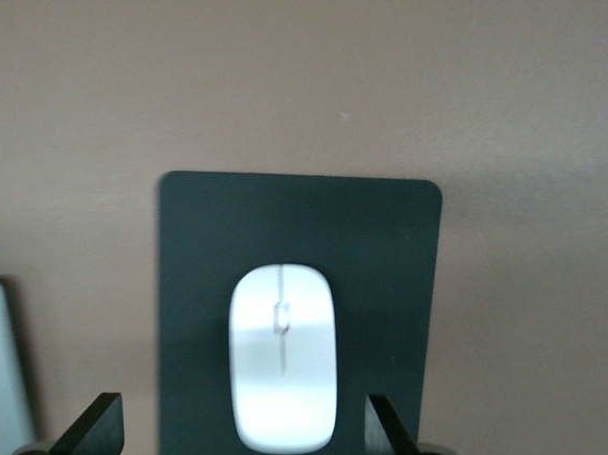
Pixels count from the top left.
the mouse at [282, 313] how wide Approx. 5.8cm
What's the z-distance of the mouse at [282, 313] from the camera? Approx. 22.4cm
